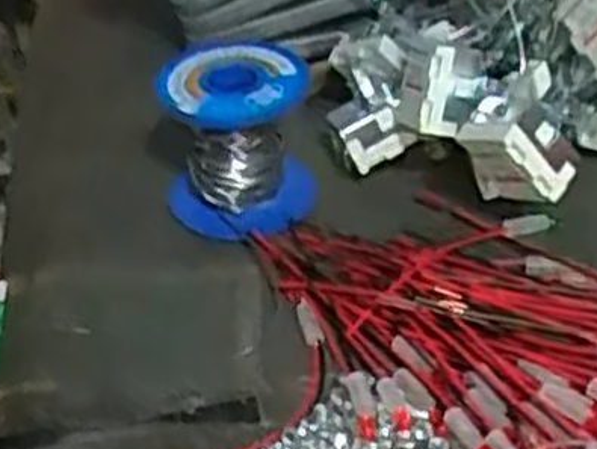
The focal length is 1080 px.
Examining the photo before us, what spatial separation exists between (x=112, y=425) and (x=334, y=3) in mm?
277

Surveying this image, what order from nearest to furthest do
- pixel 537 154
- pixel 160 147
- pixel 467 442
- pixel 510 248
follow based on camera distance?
pixel 467 442 → pixel 537 154 → pixel 510 248 → pixel 160 147

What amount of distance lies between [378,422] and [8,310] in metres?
0.16

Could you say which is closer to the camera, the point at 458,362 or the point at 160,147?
the point at 458,362

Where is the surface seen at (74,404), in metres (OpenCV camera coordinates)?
(-0.081, 0.065, 0.386)

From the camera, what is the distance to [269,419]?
0.38 m

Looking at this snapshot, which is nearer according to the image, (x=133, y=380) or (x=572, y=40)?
(x=133, y=380)

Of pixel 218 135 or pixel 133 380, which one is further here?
pixel 218 135

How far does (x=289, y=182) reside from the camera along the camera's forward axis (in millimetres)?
480

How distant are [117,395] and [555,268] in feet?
0.58

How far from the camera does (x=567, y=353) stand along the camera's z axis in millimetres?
383

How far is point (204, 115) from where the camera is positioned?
430 millimetres

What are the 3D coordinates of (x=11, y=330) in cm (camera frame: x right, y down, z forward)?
(-11.3, 4.1, 41.7)

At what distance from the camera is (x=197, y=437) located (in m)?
0.37

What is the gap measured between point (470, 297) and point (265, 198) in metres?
0.11

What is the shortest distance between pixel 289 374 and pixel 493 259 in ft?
0.33

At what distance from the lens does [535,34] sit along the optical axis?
1.551 feet

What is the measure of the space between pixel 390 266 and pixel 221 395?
0.09 m

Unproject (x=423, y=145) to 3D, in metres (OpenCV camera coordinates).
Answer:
(0.055, -0.034, 0.483)

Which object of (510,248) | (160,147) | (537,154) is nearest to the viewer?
(537,154)

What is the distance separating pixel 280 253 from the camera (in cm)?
44.3

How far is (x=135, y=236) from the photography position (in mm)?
460

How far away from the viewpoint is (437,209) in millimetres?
471
